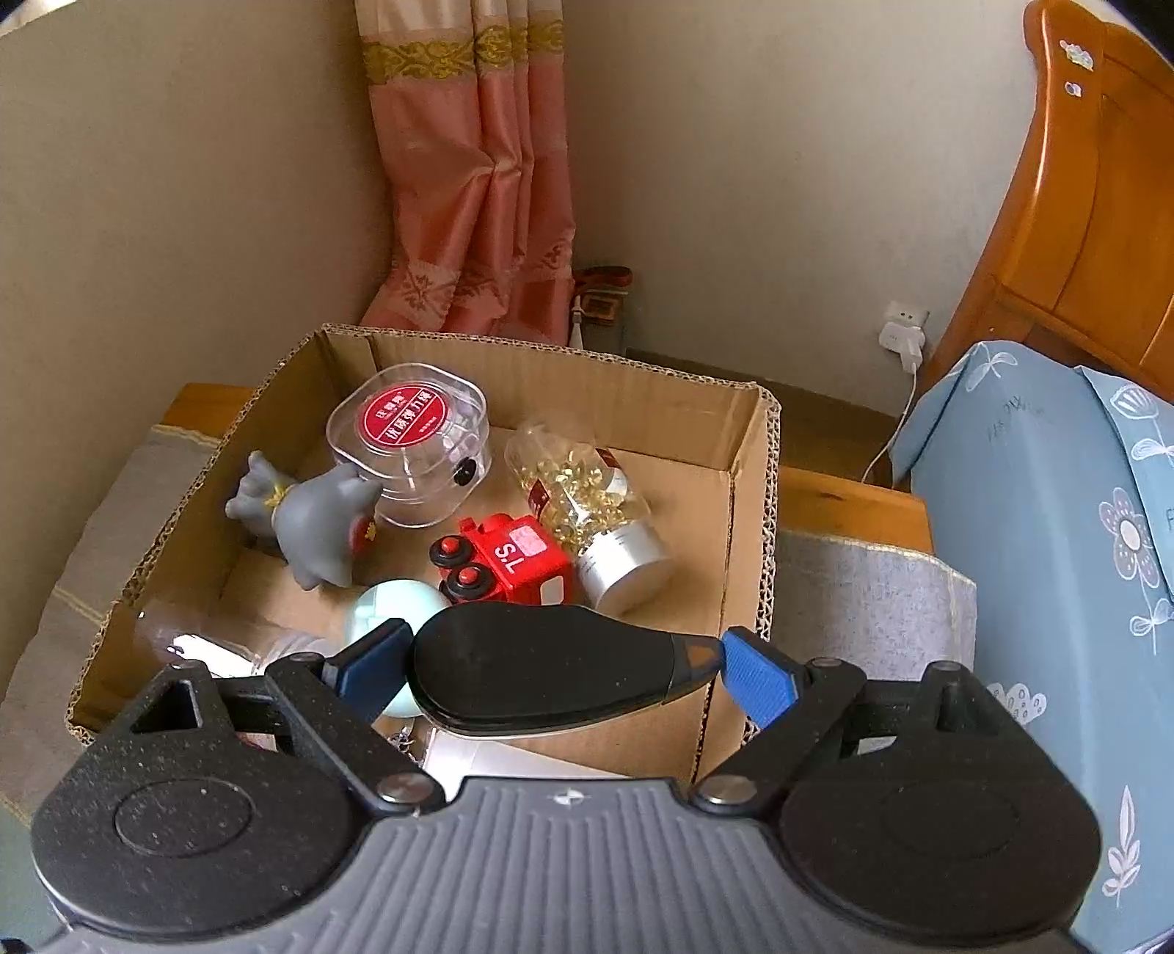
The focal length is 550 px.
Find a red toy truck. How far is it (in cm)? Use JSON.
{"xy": [507, 558], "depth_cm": 22.4}
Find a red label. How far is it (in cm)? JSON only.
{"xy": [405, 415], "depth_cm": 26.0}
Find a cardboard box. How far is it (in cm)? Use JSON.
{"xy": [695, 442], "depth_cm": 28.3}
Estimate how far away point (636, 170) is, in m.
0.80
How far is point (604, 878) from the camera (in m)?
0.04
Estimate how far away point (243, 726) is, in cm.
7.9
